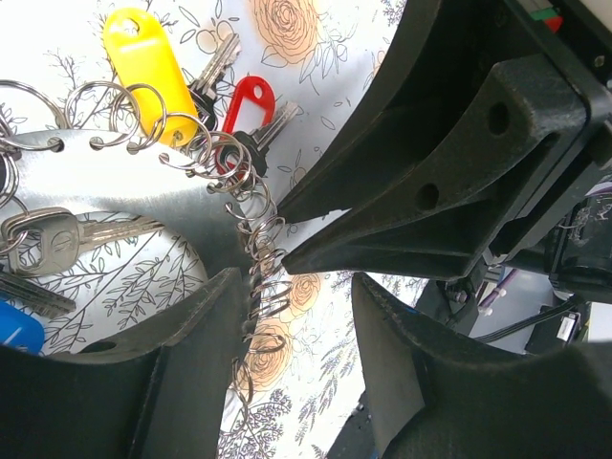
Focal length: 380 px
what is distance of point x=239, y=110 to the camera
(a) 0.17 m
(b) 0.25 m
(a)
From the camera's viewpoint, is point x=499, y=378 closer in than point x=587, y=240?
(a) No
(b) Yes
(b)
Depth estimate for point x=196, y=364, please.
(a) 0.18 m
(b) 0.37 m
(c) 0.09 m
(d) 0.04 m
(c)
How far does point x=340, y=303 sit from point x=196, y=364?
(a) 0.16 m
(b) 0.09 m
(a)
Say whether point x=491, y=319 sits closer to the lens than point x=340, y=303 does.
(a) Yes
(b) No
(b)
